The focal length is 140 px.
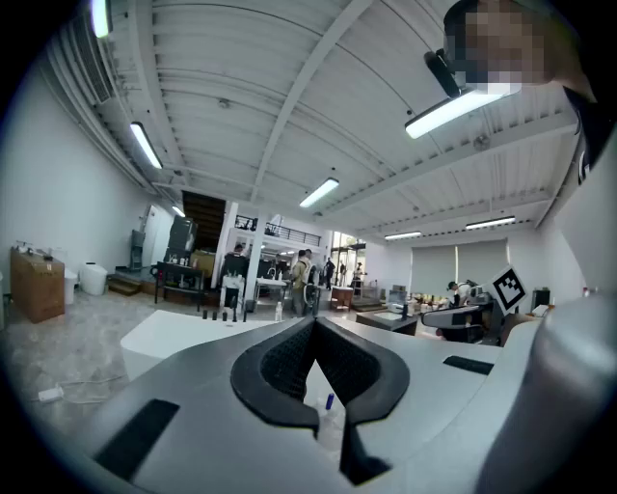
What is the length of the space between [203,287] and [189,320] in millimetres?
2409

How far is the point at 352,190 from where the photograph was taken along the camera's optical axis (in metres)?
2.876

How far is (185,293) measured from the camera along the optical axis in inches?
101.64

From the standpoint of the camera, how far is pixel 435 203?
260.8 centimetres

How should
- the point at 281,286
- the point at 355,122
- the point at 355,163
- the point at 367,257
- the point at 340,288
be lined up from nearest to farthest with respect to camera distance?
the point at 355,122 → the point at 355,163 → the point at 281,286 → the point at 340,288 → the point at 367,257

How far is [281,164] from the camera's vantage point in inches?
92.12

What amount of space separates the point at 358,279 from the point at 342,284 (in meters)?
0.643

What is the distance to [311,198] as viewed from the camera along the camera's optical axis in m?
2.763

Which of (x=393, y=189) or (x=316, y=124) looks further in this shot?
(x=393, y=189)

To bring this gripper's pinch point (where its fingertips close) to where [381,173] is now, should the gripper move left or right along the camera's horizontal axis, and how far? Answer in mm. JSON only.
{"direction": "right", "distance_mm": 1152}

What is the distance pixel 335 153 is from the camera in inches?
77.20

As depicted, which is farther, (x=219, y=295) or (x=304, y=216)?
(x=304, y=216)

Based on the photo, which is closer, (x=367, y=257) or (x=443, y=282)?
(x=443, y=282)

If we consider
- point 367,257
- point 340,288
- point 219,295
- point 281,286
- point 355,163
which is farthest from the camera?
point 367,257

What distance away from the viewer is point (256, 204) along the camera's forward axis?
3.665 m

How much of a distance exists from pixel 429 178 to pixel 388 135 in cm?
123.9

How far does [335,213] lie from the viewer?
360.4 centimetres

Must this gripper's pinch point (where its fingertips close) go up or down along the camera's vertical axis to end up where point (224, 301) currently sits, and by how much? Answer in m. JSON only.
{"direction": "down", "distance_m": 1.118}

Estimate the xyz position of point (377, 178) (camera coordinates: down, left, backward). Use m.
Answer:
(-1.209, -1.153, -2.335)

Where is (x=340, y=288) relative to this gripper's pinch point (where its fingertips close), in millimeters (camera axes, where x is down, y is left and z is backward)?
(1331, -904, -4435)

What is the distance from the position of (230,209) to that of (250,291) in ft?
7.457

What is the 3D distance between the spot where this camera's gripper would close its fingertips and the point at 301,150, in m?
2.397

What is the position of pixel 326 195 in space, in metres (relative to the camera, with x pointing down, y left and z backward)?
(-1.158, -0.318, -3.225)

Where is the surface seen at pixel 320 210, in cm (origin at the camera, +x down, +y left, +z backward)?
(-101.5, -23.5, -413.2)

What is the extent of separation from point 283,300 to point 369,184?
11.462 ft

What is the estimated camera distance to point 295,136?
1719 mm

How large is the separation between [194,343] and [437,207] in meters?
4.524
